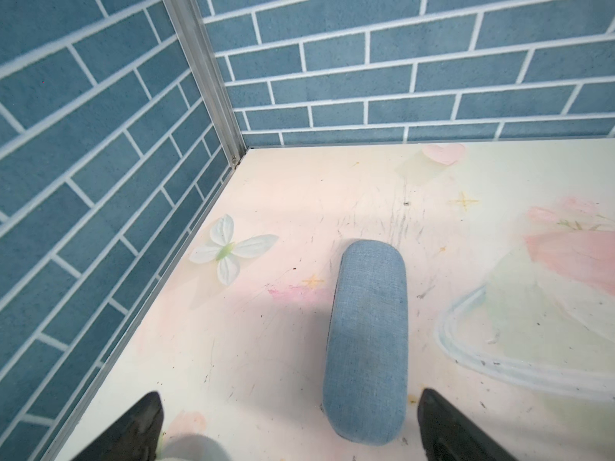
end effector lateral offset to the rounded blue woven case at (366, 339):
right: 62 millimeters
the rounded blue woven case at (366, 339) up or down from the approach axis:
down
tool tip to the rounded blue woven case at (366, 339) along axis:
87 millimeters
